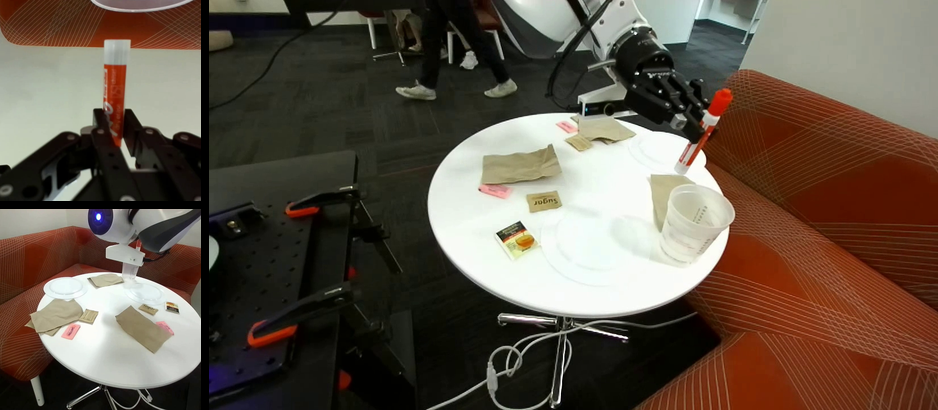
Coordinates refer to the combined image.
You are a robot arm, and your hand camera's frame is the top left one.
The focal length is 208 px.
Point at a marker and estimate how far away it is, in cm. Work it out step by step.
Pixel: (115, 84)
Opposite edges: (104, 91), (124, 93)
Span in the image = √((124 - 104)² + (93 - 91)²) = 20 px
Actual span ≈ 1.5 cm
Distance from the camera = focal length × actual span / span in the image = 208 × 1.5 / 20 = 15.6 cm
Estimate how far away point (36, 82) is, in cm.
105.3
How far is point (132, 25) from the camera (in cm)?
81.7
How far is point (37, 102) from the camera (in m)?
1.072
